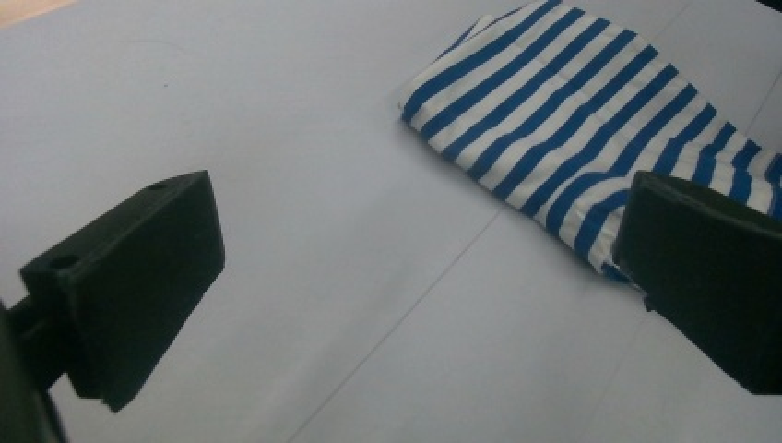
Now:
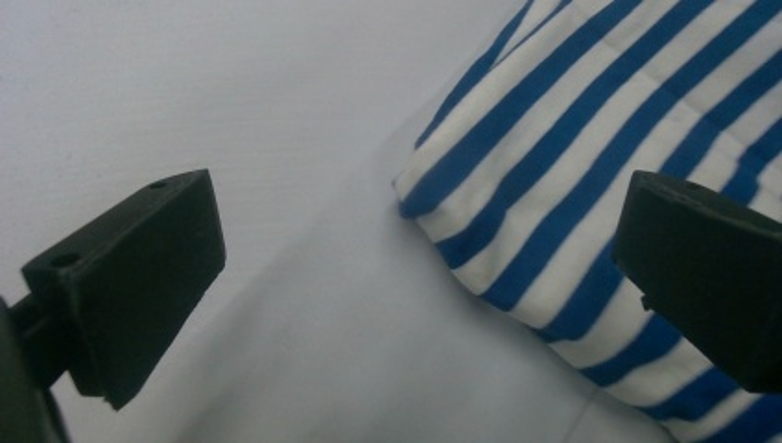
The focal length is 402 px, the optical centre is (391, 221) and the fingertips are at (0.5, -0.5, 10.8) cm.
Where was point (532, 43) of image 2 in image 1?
[473, 41]
